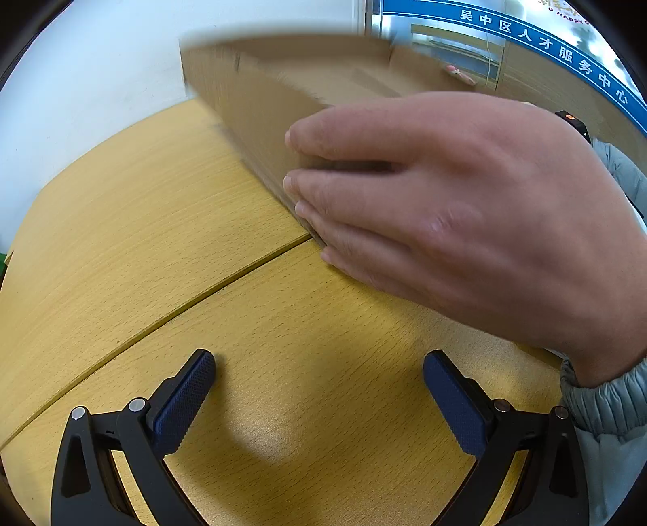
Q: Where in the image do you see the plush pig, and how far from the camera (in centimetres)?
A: No plush pig in view, so I can't say.
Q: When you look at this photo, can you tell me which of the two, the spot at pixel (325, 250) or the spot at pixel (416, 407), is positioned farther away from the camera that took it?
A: That's the spot at pixel (325, 250).
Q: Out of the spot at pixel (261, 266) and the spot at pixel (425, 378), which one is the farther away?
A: The spot at pixel (261, 266) is deeper.
